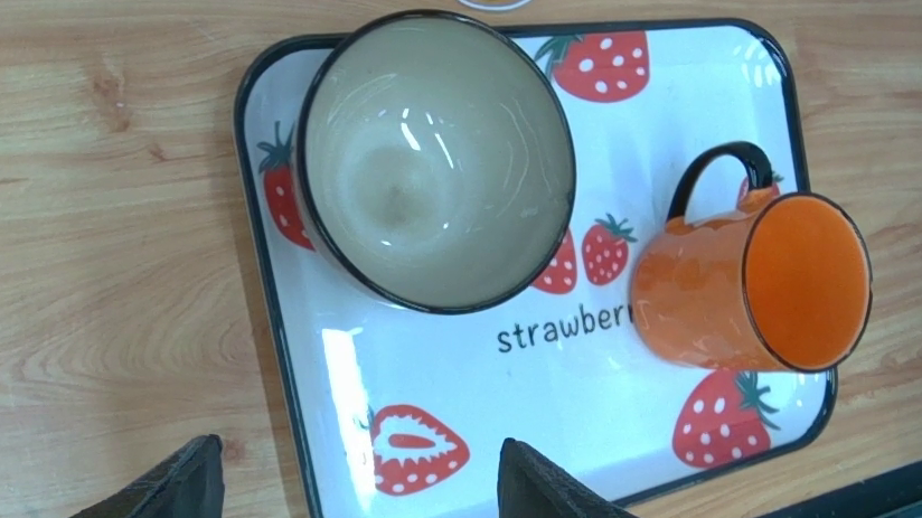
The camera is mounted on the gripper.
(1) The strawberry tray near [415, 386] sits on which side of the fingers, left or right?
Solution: Looks like right.
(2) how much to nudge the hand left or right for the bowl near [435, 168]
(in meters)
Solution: Best guess: 0.035 meters to the right.
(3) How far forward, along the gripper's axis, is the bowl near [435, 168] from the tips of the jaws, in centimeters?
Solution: 22.8 centimeters ahead.
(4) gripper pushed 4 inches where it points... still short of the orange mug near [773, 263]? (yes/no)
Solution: Yes.
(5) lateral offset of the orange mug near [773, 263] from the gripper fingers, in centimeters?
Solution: Should be 22.0 centimeters to the right.
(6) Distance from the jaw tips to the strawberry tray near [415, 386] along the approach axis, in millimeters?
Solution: Around 152 millimeters forward.
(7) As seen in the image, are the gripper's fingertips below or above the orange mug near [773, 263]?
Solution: In the image, the gripper's fingertips are below the orange mug near [773, 263].
